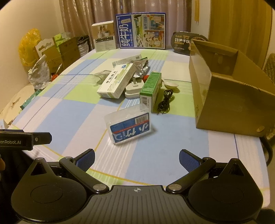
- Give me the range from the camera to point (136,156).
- 231 millimeters
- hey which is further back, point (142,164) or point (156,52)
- Point (156,52)
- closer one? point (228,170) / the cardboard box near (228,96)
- Point (228,170)
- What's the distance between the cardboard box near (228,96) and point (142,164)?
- 199 millimeters
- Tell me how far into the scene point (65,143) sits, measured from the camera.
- 257 millimeters
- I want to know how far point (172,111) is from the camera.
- 307 millimeters
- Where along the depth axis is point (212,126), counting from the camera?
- 247 millimeters
